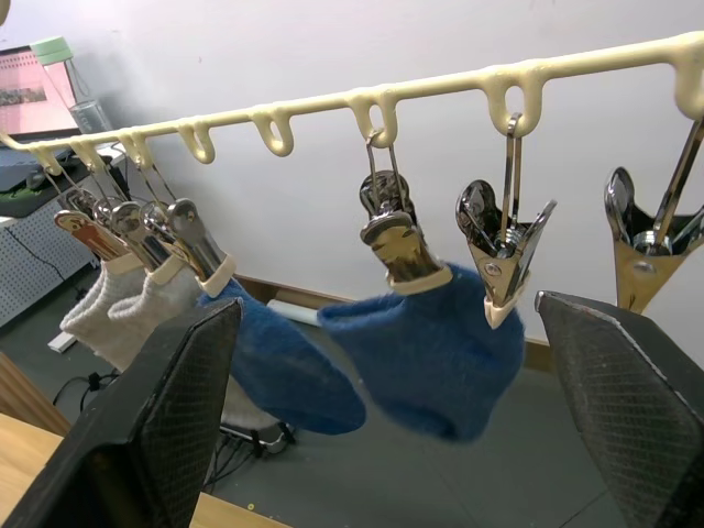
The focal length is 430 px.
Operator: Tell me the distance between pixel x=504, y=85 and pixel x=668, y=468. Measure in centimetres. Round it. Spell it out.
Robot: ten centimetres
Operator: For my depth test, please say which of pixel x=45, y=64 and pixel x=122, y=430 is the farther object.
Robot: pixel x=45, y=64
Operator: camera to pixel x=668, y=468 distance pls
Measure in centimetres. Round it. Spell it out.
Robot: six centimetres
Operator: distance camera pixel x=208, y=409
Measure in centimetres. Round it. Spell it out.
Robot: eight centimetres
Operator: Please report the distance between the lens and pixel x=504, y=85. Measure in centimetres. Round it. Spell it out.
Robot: twelve centimetres
Operator: Tell me the distance between the camera and pixel x=172, y=394. Measure in centimetres. Round it. Spell it out.
Robot: seven centimetres
